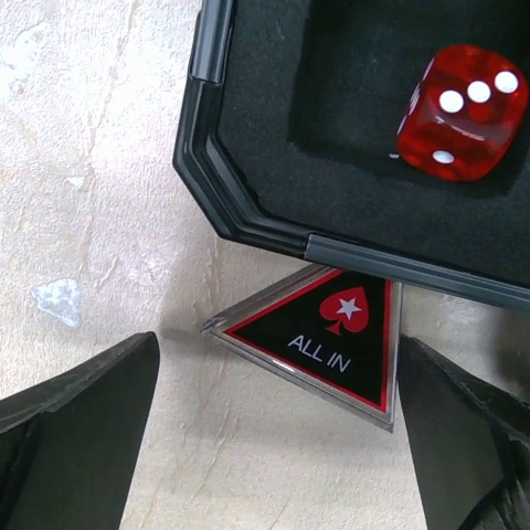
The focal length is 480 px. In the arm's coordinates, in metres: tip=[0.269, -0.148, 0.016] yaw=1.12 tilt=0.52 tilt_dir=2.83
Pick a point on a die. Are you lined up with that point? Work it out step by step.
Die: pixel (464, 115)
Spot straight below the gripper: (276, 344)
Offset right in the image ≈ 0.037 m
Offset up in the image ≈ 0.069 m
Image right, in the arm's axes = (cos(yaw), sin(yaw)) = (cos(1.12), sin(1.12)) = (0.436, 0.900)
Image up, in the arm's axes = (-sin(yaw), cos(yaw)) = (-0.900, 0.436)
Move = offset right * image right + offset up * image up = 0.037 * (0.436, 0.900) + 0.069 * (-0.900, 0.436) = (-0.046, 0.063) m
Goal = tip + move = (0.269, -0.148) + (-0.046, 0.063) = (0.223, -0.085) m
Length of the move = sqrt((-0.046)^2 + 0.063^2) = 0.078 m
Lined up (within 0.02 m)? 0.078 >= 0.02, so no
